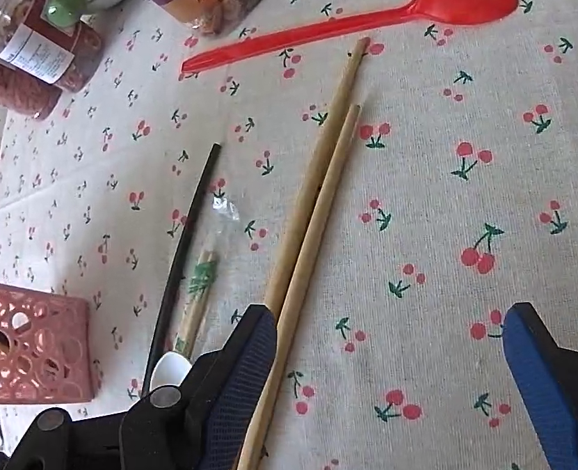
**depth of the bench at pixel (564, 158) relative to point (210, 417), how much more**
4.8 centimetres

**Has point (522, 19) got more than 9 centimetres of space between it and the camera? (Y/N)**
Y

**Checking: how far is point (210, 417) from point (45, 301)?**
20.4 centimetres

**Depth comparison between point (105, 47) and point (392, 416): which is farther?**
point (105, 47)

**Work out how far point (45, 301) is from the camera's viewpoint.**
23.2 centimetres

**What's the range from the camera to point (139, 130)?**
25.7 centimetres

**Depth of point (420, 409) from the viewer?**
14.2 centimetres

